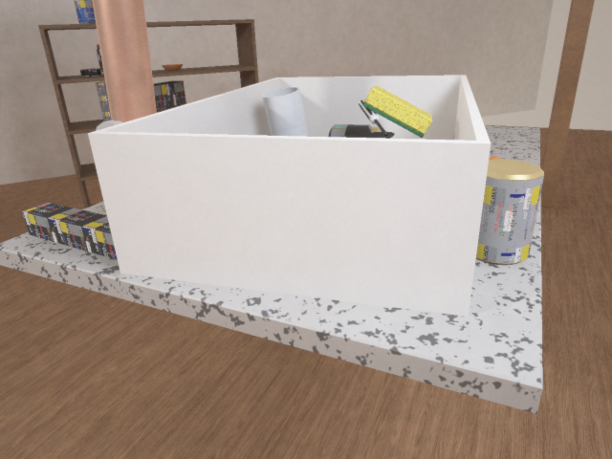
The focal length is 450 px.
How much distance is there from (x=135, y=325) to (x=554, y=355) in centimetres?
141.0

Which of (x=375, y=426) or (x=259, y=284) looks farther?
(x=375, y=426)

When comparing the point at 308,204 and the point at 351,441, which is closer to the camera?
the point at 308,204

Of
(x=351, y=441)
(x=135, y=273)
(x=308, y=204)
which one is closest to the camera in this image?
(x=308, y=204)

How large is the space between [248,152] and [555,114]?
238.2 centimetres

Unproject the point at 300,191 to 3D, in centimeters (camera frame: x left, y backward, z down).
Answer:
(0.5, -43.3, -3.7)

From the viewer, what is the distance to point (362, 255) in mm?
442

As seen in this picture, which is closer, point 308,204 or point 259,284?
point 308,204

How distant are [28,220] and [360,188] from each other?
51.0cm

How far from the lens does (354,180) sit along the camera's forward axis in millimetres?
413

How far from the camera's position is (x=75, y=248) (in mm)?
615

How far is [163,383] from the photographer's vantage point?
1.340 metres

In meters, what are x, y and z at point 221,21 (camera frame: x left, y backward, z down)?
(0.366, -1.935, -0.901)

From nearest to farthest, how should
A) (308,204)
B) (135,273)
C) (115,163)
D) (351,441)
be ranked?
1. (308,204)
2. (115,163)
3. (135,273)
4. (351,441)

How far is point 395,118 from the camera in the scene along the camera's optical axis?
0.704 m

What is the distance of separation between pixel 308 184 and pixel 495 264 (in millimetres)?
258

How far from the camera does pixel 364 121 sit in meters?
0.975

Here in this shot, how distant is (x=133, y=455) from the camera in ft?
3.651

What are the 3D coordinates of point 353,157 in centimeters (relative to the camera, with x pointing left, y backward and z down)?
(-4.3, -40.5, -6.5)

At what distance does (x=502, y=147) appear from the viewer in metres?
1.029

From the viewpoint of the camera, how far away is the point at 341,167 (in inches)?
16.20

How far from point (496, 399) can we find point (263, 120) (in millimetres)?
701

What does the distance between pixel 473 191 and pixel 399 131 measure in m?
0.605
